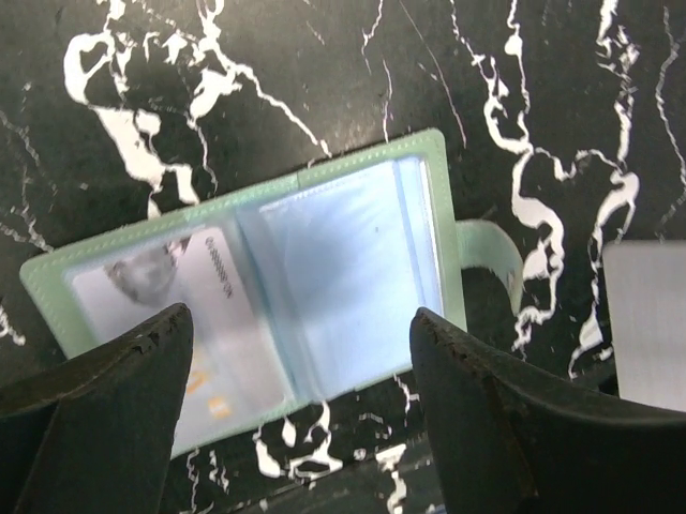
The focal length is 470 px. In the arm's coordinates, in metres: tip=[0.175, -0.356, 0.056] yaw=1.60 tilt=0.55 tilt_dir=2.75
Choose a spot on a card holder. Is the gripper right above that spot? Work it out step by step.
Card holder: at (303, 262)
Going straight down, the gripper lands at: (279, 275)
Gap right in the image ≈ 0.009 m
Gap up in the image ≈ 0.005 m
Image right, in the arm's axes = (cos(yaw), sin(yaw)) = (cos(1.60), sin(1.60)) = (-0.029, 1.000)
Image up, in the arm's axes = (-sin(yaw), cos(yaw)) = (-1.000, -0.029)
Move = gap right · image right + gap up · image up = 0.009 · (-0.029, 1.000) + 0.005 · (-1.000, -0.029) = (-0.005, 0.009) m
Goal = tip + move = (0.175, -0.356) + (-0.005, 0.009) = (0.170, -0.347) m
Length of the move = √((-0.005)² + 0.009²) = 0.010 m
Lined up (within 0.02 m)? 0.010 < 0.02, so yes
